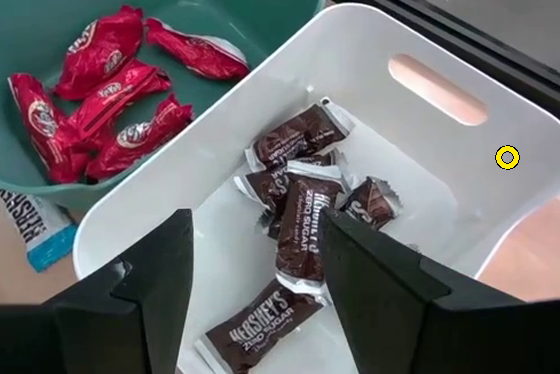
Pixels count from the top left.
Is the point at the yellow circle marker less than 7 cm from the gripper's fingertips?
no
